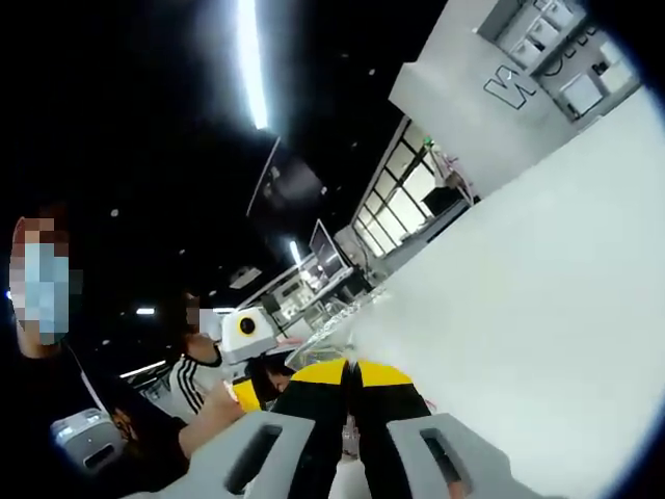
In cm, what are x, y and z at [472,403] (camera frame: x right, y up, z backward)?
(7.4, -8.5, -9.0)

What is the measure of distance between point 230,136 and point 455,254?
8.325ft

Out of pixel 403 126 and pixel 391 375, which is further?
pixel 403 126

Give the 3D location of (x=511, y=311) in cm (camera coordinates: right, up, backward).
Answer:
(13.7, -4.4, -13.8)

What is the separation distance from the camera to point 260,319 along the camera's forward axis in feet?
0.894

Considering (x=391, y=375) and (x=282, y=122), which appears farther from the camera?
(x=282, y=122)

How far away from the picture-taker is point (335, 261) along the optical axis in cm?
95.0

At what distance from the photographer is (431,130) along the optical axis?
2.339m

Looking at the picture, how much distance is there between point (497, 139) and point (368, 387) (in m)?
2.641

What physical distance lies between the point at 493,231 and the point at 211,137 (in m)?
2.576

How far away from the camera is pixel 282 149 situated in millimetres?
856

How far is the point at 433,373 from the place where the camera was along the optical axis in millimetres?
149

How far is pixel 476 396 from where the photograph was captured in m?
0.093

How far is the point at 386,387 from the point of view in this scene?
0.262 feet

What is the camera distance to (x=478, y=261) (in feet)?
1.002

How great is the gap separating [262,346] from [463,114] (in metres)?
2.768

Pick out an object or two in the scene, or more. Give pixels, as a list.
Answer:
- bag [338, 327]
- white table [540, 270]

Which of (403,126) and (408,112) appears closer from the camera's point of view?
(408,112)
